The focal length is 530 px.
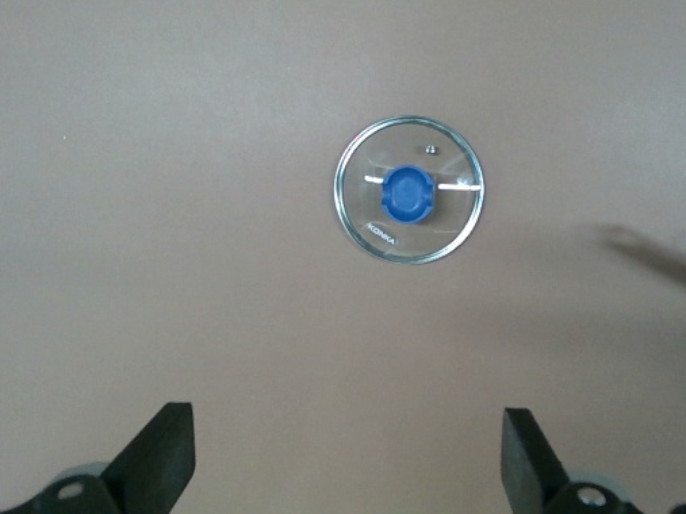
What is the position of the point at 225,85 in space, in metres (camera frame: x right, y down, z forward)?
(-0.137, -0.201, 0.618)

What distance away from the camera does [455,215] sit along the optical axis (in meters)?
0.609

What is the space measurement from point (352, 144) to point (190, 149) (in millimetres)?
196

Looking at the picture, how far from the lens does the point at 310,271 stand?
64.5 cm

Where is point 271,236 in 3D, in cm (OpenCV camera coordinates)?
(-8.6, -2.6, 64.4)

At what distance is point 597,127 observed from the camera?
569mm

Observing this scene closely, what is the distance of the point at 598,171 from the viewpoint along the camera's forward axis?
0.578m

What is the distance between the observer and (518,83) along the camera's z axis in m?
0.573

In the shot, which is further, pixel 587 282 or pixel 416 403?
pixel 416 403

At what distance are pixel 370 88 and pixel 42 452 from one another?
647 millimetres

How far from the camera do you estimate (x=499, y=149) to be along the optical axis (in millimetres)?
589

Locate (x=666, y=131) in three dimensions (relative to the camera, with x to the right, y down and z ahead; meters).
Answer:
(0.365, -0.141, 0.559)

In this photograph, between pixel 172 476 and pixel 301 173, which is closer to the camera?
pixel 172 476

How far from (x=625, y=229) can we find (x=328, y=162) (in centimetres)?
35.6

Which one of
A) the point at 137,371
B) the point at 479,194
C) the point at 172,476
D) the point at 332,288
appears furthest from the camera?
the point at 137,371

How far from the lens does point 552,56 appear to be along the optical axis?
1.845ft

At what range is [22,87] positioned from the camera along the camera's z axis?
2.134ft

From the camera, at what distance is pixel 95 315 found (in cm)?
69.4

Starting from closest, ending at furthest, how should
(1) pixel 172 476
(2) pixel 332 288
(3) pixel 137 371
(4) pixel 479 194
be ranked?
(1) pixel 172 476
(4) pixel 479 194
(2) pixel 332 288
(3) pixel 137 371

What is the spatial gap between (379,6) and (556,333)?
1.428 ft

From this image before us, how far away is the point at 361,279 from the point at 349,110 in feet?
0.658

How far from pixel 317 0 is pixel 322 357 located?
42.3 centimetres
